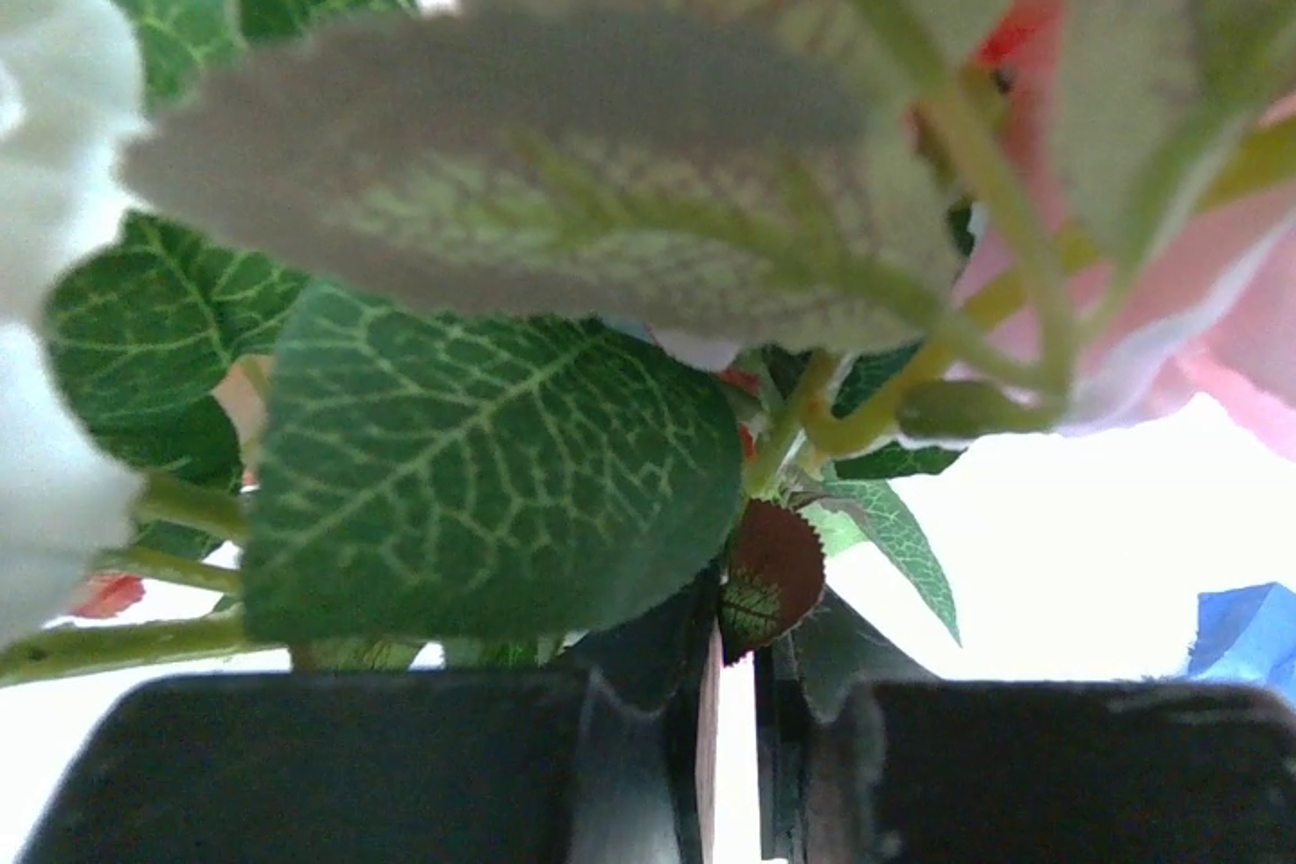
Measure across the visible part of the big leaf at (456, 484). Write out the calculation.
Real size ≈ 4.1 cm
Endpoints: (263, 458), (732, 522)
Size in the image = √((732 - 263)² + (522 - 458)²) = 473 px
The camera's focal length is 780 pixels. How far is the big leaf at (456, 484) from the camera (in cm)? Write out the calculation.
Depth = focal length × real size / size in the image = 780 × 4.1 / 473 = 6.8 cm
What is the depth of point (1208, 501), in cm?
53.3
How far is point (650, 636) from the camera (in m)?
0.087
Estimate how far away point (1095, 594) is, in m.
0.486
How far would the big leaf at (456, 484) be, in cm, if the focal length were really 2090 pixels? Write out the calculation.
Depth = focal length × real size / size in the image = 2090 × 4.1 / 473 = 18.1 cm
